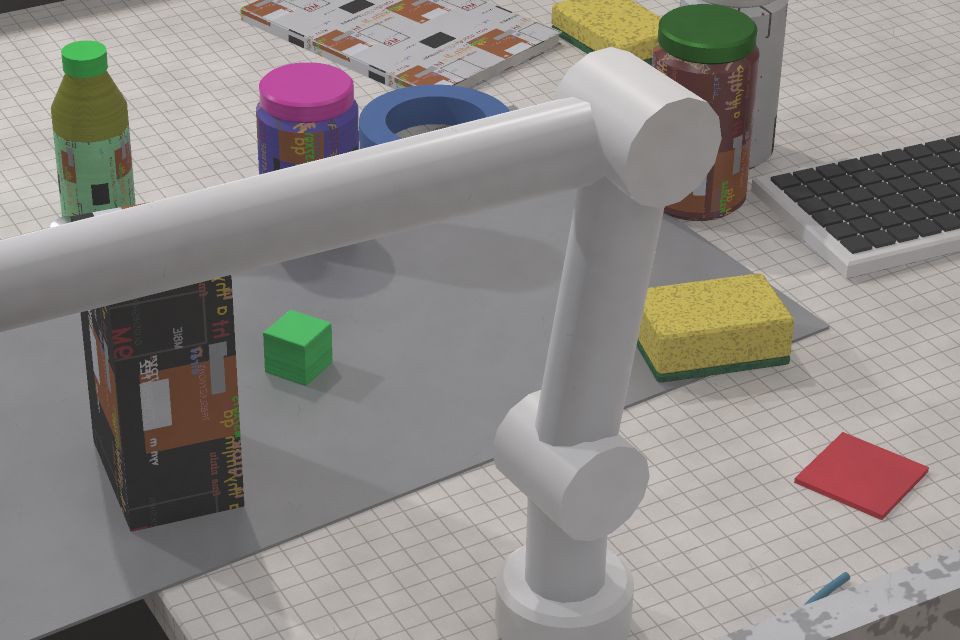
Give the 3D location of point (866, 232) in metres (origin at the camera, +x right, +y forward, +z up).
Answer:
(0.270, 1.538, 0.061)

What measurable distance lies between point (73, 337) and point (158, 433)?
221 mm

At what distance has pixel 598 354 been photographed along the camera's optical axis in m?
1.095

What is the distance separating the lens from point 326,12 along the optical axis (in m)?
1.831

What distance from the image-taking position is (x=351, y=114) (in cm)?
149.1

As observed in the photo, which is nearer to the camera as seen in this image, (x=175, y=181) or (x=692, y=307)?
(x=692, y=307)

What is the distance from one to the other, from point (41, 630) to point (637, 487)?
1.101 ft

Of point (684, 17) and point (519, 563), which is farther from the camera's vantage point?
point (684, 17)

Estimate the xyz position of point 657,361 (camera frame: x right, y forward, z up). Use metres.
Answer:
(0.113, 1.396, -0.026)

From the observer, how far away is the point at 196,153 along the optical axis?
1.651 meters

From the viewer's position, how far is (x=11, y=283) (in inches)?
41.58

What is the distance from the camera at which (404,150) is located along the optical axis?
3.444 feet

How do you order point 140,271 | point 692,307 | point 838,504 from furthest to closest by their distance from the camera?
point 692,307 > point 838,504 > point 140,271

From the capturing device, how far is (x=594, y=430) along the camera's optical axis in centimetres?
111.6

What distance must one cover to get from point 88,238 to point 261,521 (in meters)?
0.280

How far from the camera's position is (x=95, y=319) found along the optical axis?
1240 millimetres

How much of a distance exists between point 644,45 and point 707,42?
0.893 feet
